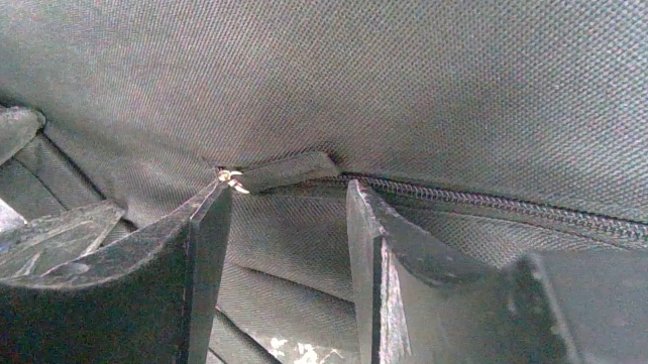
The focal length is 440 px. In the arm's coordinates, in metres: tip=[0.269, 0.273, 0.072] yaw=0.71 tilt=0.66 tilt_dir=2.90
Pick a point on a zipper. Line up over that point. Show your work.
Zipper: at (646, 233)
Going straight down, the gripper lands at: (298, 179)
Gap right in the image ≈ 0.102 m
Gap up in the image ≈ 0.006 m (measured parallel to the ground, though from here the point appears below the landing spot)
Image right, in the arm's axes = (cos(yaw), sin(yaw)) = (cos(0.71), sin(0.71)) = (0.758, 0.652)
Image up, in the arm's axes = (-sin(yaw), cos(yaw)) = (-0.652, 0.758)
Move = gap right · image right + gap up · image up = 0.102 · (0.758, 0.652) + 0.006 · (-0.652, 0.758) = (0.073, 0.071) m
Goal = tip + move = (0.269, 0.273) + (0.073, 0.071) = (0.342, 0.344) m
Length of the move = √(0.073² + 0.071²) = 0.102 m
Lined up already (within 0.02 m)? 0.102 ≥ 0.02, so no
